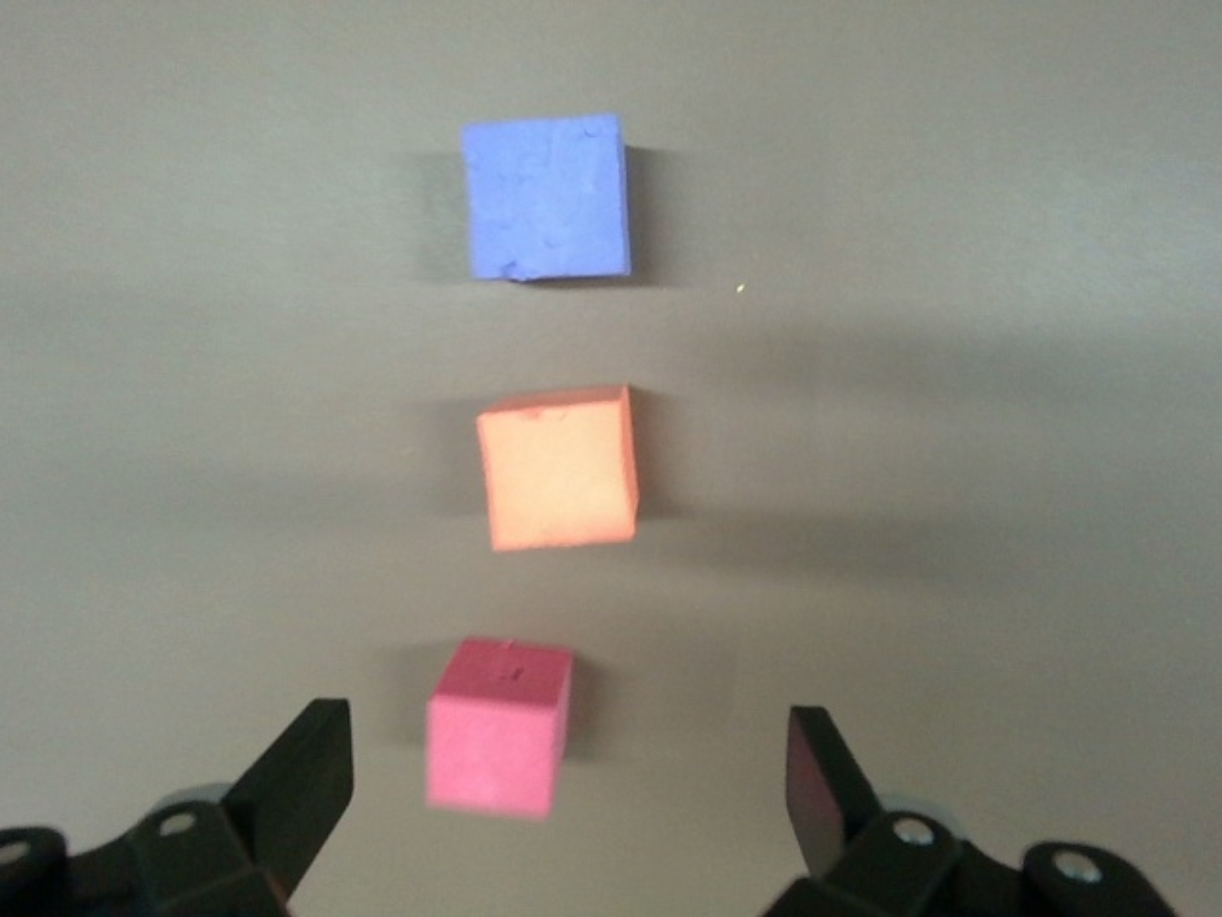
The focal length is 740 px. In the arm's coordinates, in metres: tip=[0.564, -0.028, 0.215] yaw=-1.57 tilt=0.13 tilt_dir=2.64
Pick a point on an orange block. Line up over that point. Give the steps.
Orange block: at (558, 447)
Going straight down, the gripper lands at: (616, 536)
Gap right in the image ≈ -0.024 m
Gap up in the image ≈ 0.039 m
Image right, in the arm's axes = (cos(yaw), sin(yaw)) = (cos(-1.57), sin(-1.57)) = (0.001, -1.000)
Image up, in the arm's axes = (-sin(yaw), cos(yaw)) = (1.000, 0.001)
Move = gap right * image right + gap up * image up = -0.024 * (0.001, -1.000) + 0.039 * (1.000, 0.001) = (0.039, 0.024) m
Target = tip + move = (0.564, -0.028) + (0.039, 0.024) = (0.603, -0.004) m
Distance to move = sqrt(0.039^2 + 0.024^2) = 0.046 m
Lined up before moving (within 0.02 m)? 0.046 >= 0.02, so no
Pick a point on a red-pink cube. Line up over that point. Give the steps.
Red-pink cube: at (499, 705)
Going straight down, the gripper lands at: (616, 536)
Gap right in the image ≈ -0.057 m
Gap up in the image ≈ -0.085 m
Image right, in the arm's axes = (cos(yaw), sin(yaw)) = (cos(-1.57), sin(-1.57)) = (0.001, -1.000)
Image up, in the arm's axes = (-sin(yaw), cos(yaw)) = (1.000, 0.001)
Move = gap right * image right + gap up * image up = -0.057 * (0.001, -1.000) + (-0.085) * (1.000, 0.001) = (-0.085, 0.057) m
Target = tip + move = (0.564, -0.028) + (-0.085, 0.057) = (0.479, 0.029) m
Distance to move = sqrt((-0.085)^2 + 0.057^2) = 0.102 m
Lined up before moving (within 0.02 m)? 0.102 >= 0.02, so no
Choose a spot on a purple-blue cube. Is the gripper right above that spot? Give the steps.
Purple-blue cube: at (545, 180)
Going straight down, the gripper lands at: (616, 536)
Gap right in the image ≈ -0.025 m
Gap up in the image ≈ 0.146 m
Image right, in the arm's axes = (cos(yaw), sin(yaw)) = (cos(-1.57), sin(-1.57)) = (0.001, -1.000)
Image up, in the arm's axes = (-sin(yaw), cos(yaw)) = (1.000, 0.001)
Move = gap right * image right + gap up * image up = -0.025 * (0.001, -1.000) + 0.146 * (1.000, 0.001) = (0.146, 0.025) m
Target = tip + move = (0.564, -0.028) + (0.146, 0.025) = (0.710, -0.003) m
Distance to move = sqrt(0.146^2 + 0.025^2) = 0.148 m
Lined up (within 0.02 m)? 0.148 >= 0.02, so no
